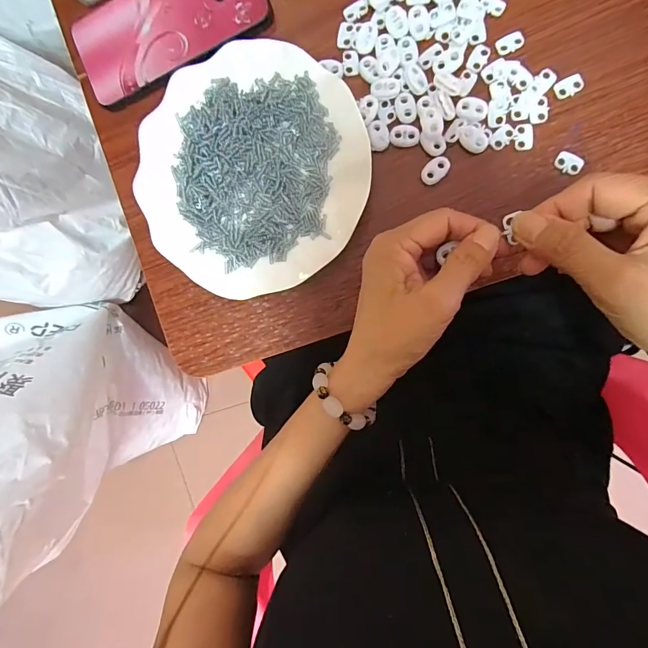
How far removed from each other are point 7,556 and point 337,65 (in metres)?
0.555

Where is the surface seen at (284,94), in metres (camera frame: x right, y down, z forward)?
(-0.030, -0.178, 0.295)

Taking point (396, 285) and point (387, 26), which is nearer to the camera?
point (396, 285)

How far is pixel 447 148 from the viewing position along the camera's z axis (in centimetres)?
29.2

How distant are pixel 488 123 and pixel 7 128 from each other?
580 millimetres

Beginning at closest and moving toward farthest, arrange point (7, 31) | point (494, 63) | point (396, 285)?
1. point (396, 285)
2. point (494, 63)
3. point (7, 31)

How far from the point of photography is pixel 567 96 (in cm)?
27.9

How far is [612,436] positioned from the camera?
396mm

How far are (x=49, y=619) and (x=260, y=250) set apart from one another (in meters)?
1.638

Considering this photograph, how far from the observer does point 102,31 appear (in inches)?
12.66

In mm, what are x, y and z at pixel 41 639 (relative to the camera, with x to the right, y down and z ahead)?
(-911, 1019, 1232)

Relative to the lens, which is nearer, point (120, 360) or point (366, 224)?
point (366, 224)

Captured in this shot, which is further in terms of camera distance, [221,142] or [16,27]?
[16,27]

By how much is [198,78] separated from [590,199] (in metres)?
0.292

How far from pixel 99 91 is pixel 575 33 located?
375 millimetres

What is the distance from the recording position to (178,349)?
1.114 ft

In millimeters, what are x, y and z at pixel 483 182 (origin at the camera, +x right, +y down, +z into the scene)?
(123, -109, 293)

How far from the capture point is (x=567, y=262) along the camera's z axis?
199 mm

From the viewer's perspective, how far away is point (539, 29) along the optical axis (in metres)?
0.278

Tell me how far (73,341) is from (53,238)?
0.527 feet

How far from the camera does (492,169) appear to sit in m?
0.292

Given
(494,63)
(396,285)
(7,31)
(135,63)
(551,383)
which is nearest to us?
(396,285)

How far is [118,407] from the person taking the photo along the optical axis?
0.694m
